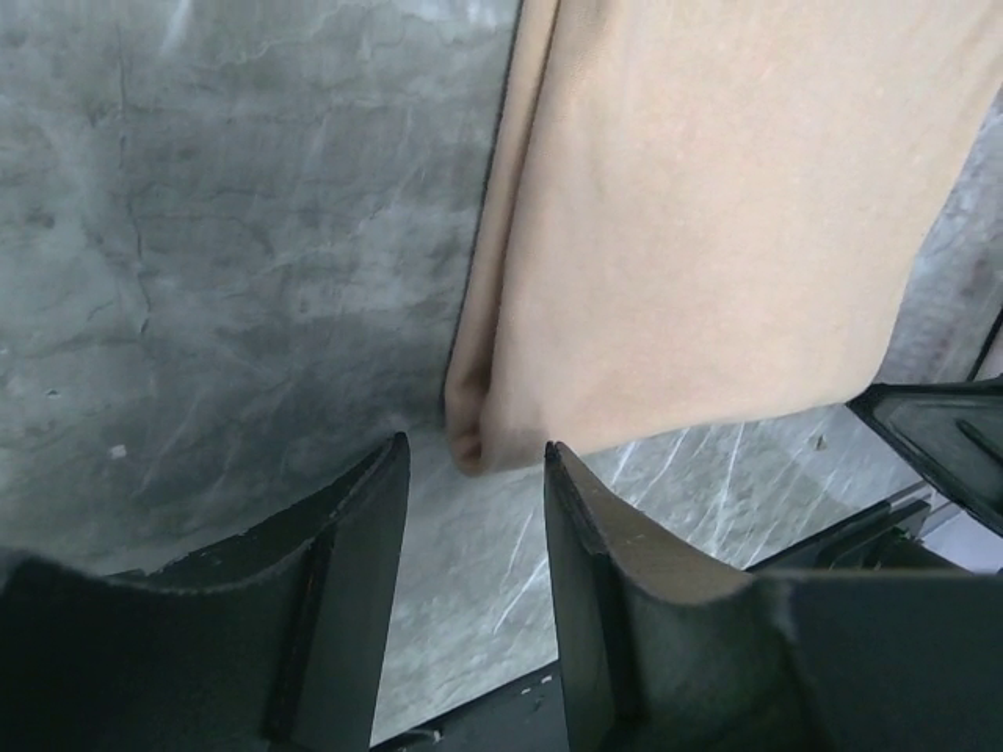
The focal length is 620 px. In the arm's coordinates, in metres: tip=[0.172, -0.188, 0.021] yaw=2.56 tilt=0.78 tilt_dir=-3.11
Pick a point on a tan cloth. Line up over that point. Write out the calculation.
Tan cloth: pixel (723, 176)
Where the gripper would land: (457, 439)
Offset right in the picture ≈ 0.091 m
Offset up in the picture ≈ 0.057 m
Picture right, in the arm's axes = (cos(yaw), sin(yaw)) = (cos(2.56), sin(2.56)) = (-0.836, 0.549)
Picture up, in the arm's axes = (-sin(yaw), cos(yaw)) = (-0.549, -0.836)
Move = offset right × picture right + offset up × picture up = 0.091 × (-0.836, 0.549) + 0.057 × (-0.549, -0.836) = (-0.107, 0.002) m
New position = tip + move = (0.172, -0.188) + (-0.107, 0.002) = (0.065, -0.186) m
Length of the move = √((-0.107)² + 0.002²) = 0.107 m
Already lined up (within 0.02 m)? 0.107 ≥ 0.02, so no
